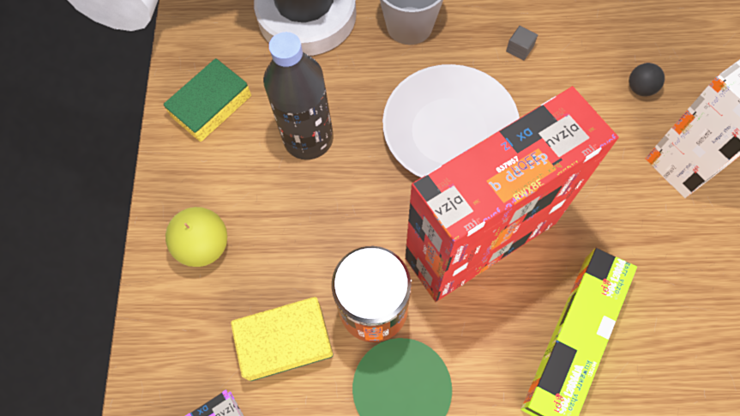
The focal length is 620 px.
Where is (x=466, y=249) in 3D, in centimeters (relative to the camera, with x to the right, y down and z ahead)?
(8.2, 3.5, 52.4)

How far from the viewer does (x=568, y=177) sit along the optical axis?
526 mm

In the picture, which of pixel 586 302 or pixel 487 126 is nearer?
pixel 586 302

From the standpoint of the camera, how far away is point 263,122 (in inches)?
29.84

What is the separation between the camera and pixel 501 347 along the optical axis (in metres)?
0.649

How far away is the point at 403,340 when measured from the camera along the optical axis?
0.650 m

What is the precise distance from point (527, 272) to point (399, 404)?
0.201m

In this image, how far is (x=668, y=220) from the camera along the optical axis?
69.6 centimetres

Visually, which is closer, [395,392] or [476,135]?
[395,392]

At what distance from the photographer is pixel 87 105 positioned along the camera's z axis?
1.759 meters

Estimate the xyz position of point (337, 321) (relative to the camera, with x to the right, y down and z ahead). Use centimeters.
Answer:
(-3.5, 12.2, 66.4)

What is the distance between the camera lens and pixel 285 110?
63.2cm

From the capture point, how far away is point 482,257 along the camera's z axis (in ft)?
1.984

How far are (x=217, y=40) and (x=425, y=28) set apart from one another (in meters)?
0.272

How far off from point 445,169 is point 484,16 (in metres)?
0.389

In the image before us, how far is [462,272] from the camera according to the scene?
0.609 m

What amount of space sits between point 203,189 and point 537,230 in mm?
384

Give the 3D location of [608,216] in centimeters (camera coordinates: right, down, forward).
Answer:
(27.1, 1.0, 70.0)

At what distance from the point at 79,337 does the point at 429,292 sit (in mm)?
1174

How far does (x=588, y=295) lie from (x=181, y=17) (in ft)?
2.023

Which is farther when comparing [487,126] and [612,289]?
[487,126]
